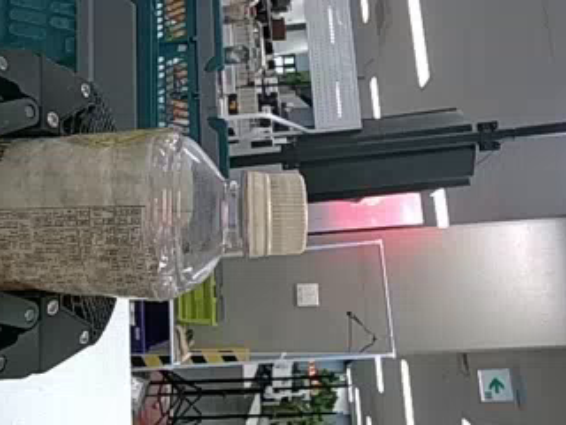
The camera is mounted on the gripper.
depth to the worktop at (x=69, y=379) (meters)	0.56
pixel (x=344, y=91) to the worktop at (x=69, y=379) dist (meters)	1.45
nearest pick (pixel (x=349, y=406), pixel (x=344, y=91))	pixel (x=344, y=91)
pixel (x=156, y=365) to pixel (x=345, y=330) straight line (meters)	1.10
pixel (x=345, y=330) depth estimate (meters)	2.18
depth at pixel (x=462, y=255) (meters)	2.21
